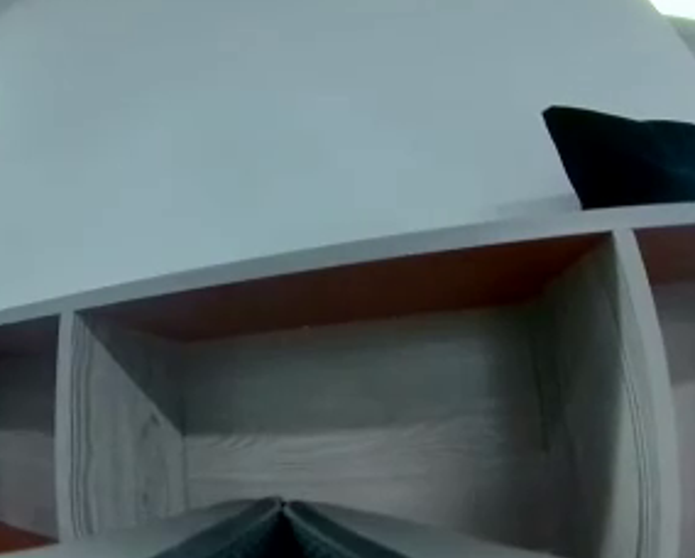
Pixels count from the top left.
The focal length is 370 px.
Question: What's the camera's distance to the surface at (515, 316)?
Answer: The camera is 295 mm from the surface at (515, 316).

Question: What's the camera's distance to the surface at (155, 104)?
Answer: The camera is 424 mm from the surface at (155, 104).

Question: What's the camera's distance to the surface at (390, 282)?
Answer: The camera is 213 mm from the surface at (390, 282).

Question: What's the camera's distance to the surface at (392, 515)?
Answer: The camera is 253 mm from the surface at (392, 515).

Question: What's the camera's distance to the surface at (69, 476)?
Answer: The camera is 155 mm from the surface at (69, 476).

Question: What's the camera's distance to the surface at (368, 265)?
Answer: The camera is 183 mm from the surface at (368, 265).

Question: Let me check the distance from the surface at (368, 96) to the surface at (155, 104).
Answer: My estimate is 276 mm.

